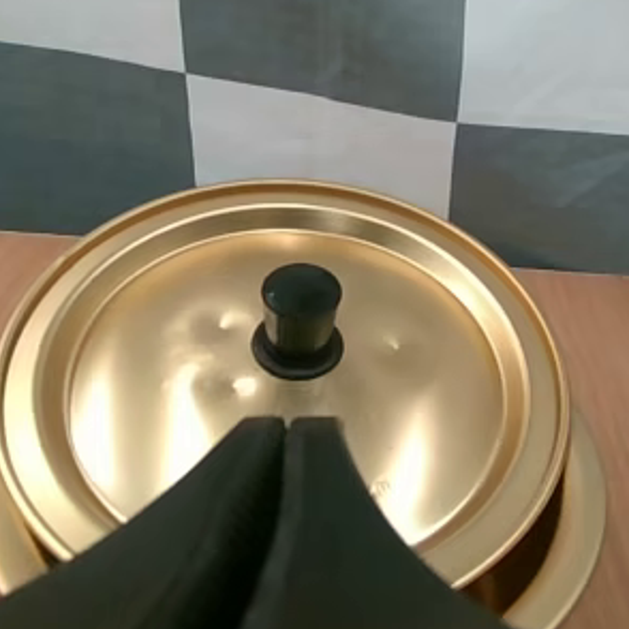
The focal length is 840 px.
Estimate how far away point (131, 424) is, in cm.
23.3
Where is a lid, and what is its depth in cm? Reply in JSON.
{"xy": [225, 304], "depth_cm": 27.0}
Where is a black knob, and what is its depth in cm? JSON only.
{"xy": [296, 343], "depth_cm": 23.8}
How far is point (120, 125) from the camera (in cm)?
50.3
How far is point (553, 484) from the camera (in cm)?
22.5
